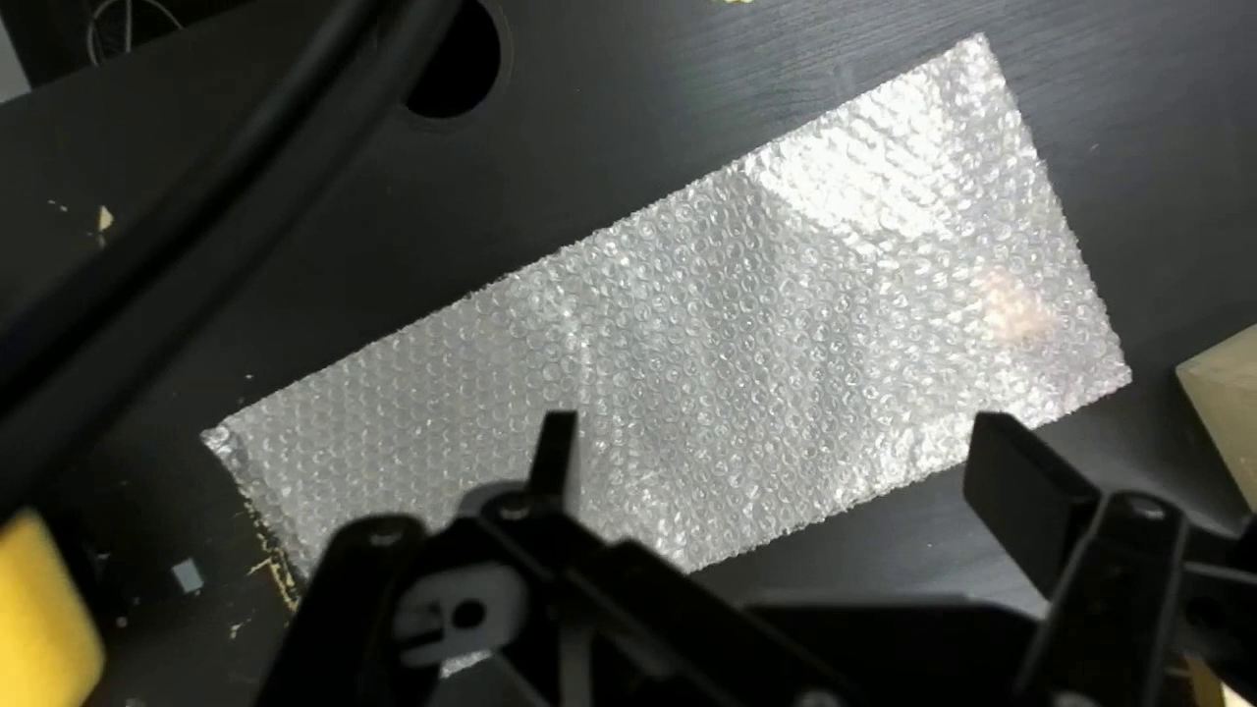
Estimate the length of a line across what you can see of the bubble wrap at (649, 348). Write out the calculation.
Physical span ≈ 21.7 cm
Opposite edges: (591, 234), (751, 549)
Apparent span = √((751 - 591)² + (549 - 234)²) = 353 px
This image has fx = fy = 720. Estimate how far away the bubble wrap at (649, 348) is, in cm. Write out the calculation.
Depth = focal length · physical span / apparent span = 720 · 21.7 / 353 = 44.3 cm
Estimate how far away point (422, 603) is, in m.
0.108
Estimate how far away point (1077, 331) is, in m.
0.421
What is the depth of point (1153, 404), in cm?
42.6
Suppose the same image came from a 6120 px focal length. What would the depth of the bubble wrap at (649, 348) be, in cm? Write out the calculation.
Depth = focal length · physical span / apparent span = 6120 · 21.7 / 353 = 376.2 cm
